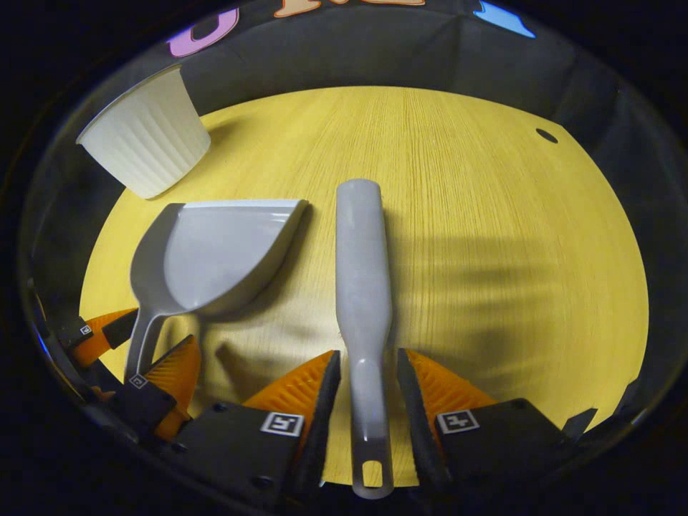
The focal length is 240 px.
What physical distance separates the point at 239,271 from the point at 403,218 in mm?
143

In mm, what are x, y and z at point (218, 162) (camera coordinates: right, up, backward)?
(-159, 141, -246)

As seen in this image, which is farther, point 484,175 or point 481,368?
point 484,175

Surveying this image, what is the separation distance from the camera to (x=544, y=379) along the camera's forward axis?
0.376 ft

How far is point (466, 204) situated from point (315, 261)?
0.137 m

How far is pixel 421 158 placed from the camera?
0.671 feet

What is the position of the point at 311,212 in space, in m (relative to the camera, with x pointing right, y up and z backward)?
(-0.027, 0.044, -0.193)

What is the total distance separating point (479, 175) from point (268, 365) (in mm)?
264

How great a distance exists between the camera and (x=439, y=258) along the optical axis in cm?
16.4

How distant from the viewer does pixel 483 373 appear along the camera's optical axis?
12.8 cm

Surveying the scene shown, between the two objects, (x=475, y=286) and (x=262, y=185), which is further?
(x=262, y=185)

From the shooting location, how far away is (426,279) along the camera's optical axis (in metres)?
0.160

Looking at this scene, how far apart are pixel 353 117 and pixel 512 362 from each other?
32.9cm

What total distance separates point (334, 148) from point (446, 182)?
118mm

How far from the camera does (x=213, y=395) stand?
14.6cm

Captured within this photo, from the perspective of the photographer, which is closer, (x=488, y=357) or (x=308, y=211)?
(x=488, y=357)

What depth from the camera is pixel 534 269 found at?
15.1 cm

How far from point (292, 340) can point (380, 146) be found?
0.217 metres

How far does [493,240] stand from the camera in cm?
16.4

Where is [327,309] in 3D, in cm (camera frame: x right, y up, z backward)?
(-1.2, -4.1, -16.2)

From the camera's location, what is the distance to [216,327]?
0.168 meters
